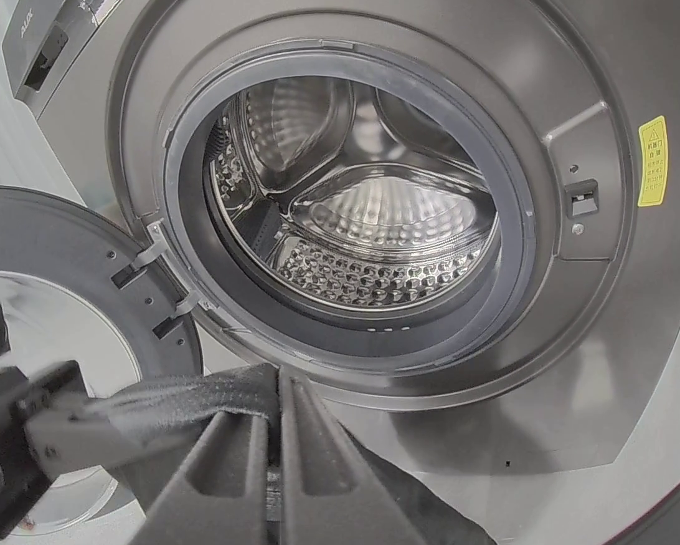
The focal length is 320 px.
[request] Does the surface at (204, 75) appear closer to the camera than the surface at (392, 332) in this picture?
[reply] Yep
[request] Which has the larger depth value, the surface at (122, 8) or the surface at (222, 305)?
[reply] surface at (222, 305)
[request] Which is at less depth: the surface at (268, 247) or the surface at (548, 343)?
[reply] surface at (548, 343)
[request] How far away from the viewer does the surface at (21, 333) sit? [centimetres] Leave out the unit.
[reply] 23.9
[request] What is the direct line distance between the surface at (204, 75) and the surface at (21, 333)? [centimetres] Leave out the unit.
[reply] 32.3
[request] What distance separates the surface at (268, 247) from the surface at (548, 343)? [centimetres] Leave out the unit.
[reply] 43.6
